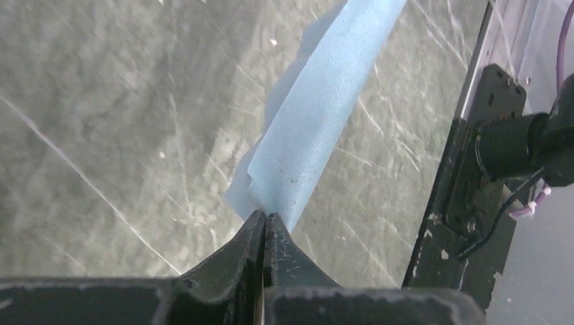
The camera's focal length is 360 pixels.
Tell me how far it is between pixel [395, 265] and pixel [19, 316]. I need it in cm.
Roughly 35 centimetres.
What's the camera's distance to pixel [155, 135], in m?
Roughly 0.26 metres from the viewpoint.
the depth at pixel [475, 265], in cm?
Roughly 38 centimetres from the viewpoint.
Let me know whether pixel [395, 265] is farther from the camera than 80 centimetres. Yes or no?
no
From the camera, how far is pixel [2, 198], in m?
0.22 metres from the camera.
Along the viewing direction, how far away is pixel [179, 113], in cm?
I'd estimate 27 centimetres.
